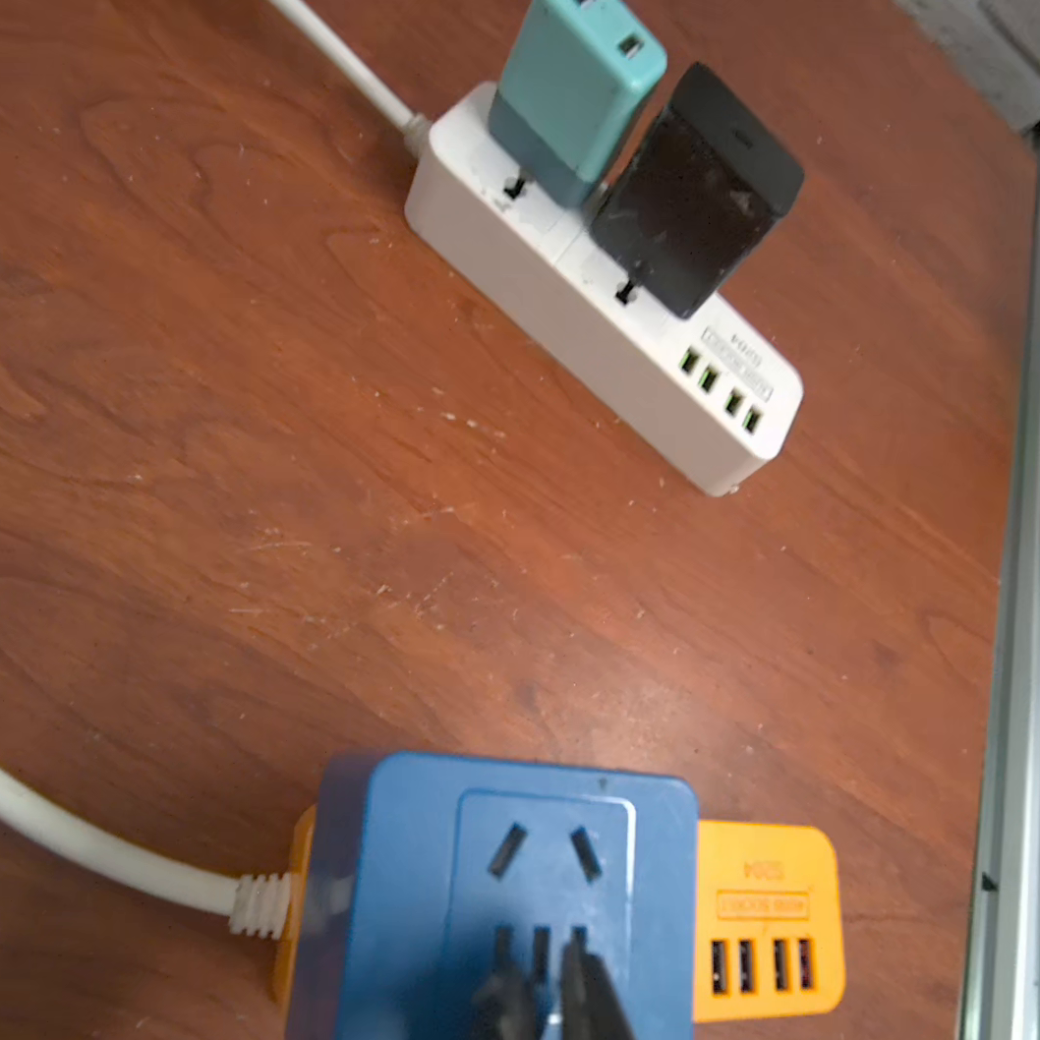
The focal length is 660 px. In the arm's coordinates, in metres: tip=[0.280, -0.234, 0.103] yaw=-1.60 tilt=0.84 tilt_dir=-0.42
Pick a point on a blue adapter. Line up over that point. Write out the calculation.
Blue adapter: pixel (407, 914)
Spot straight below the gripper: (553, 970)
Gap right in the picture ≈ -0.022 m
Gap up in the picture ≈ 0.009 m
Picture right, in the arm's axes = (cos(yaw), sin(yaw)) = (cos(-1.60), sin(-1.60)) = (-0.029, -1.000)
Picture up, in the arm's axes = (-sin(yaw), cos(yaw)) = (1.000, -0.029)
Move = gap right × picture right + gap up × picture up = -0.022 × (-0.029, -1.000) + 0.009 × (1.000, -0.029) = (0.010, 0.022) m
Target = tip + move = (0.280, -0.234) + (0.010, 0.022) = (0.290, -0.212) m
Length of the move = √(0.010² + 0.022²) = 0.024 m
Already lined up (within 0.02 m)? 0.024 ≥ 0.02, so no
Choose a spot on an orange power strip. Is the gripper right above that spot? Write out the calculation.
Orange power strip: pixel (766, 885)
Spot straight below the gripper: (553, 970)
Gap right in the picture ≈ 0.095 m
Gap up in the picture ≈ 0.001 m
Picture right, in the arm's axes = (cos(yaw), sin(yaw)) = (cos(-1.60), sin(-1.60)) = (-0.029, -1.000)
Picture up, in the arm's axes = (-sin(yaw), cos(yaw)) = (1.000, -0.029)
Move = gap right × picture right + gap up × picture up = 0.095 × (-0.029, -1.000) + 0.001 × (1.000, -0.029) = (-0.002, -0.095) m
Target = tip + move = (0.280, -0.234) + (-0.002, -0.095) = (0.278, -0.329) m
Length of the move = √((-0.002)² + (-0.095)²) = 0.095 m
Lined up (within 0.02 m)? 0.095 ≥ 0.02, so no
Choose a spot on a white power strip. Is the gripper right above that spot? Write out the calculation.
White power strip: pixel (604, 319)
Spot straight below the gripper: (553, 970)
Gap right in the picture ≈ 0.049 m
Gap up in the picture ≈ 0.168 m
Picture right, in the arm's axes = (cos(yaw), sin(yaw)) = (cos(-1.60), sin(-1.60)) = (-0.029, -1.000)
Picture up, in the arm's axes = (-sin(yaw), cos(yaw)) = (1.000, -0.029)
Move = gap right × picture right + gap up × picture up = 0.049 × (-0.029, -1.000) + 0.168 × (1.000, -0.029) = (0.167, -0.054) m
Target = tip + move = (0.280, -0.234) + (0.167, -0.054) = (0.447, -0.288) m
Length of the move = √(0.167² + (-0.054)²) = 0.176 m
Lined up (within 0.02 m)? 0.176 ≥ 0.02, so no
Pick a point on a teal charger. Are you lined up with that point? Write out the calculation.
Teal charger: pixel (570, 86)
Spot straight below the gripper: (553, 970)
Gap right in the picture ≈ 0.023 m
Gap up in the picture ≈ 0.213 m
Picture right, in the arm's axes = (cos(yaw), sin(yaw)) = (cos(-1.60), sin(-1.60)) = (-0.029, -1.000)
Picture up, in the arm's axes = (-sin(yaw), cos(yaw)) = (1.000, -0.029)
Move = gap right × picture right + gap up × picture up = 0.023 × (-0.029, -1.000) + 0.213 × (1.000, -0.029) = (0.212, -0.029) m
Target = tip + move = (0.280, -0.234) + (0.212, -0.029) = (0.492, -0.263) m
Length of the move = √(0.212² + (-0.029)²) = 0.214 m
Lined up (within 0.02 m)? 0.214 ≥ 0.02, so no
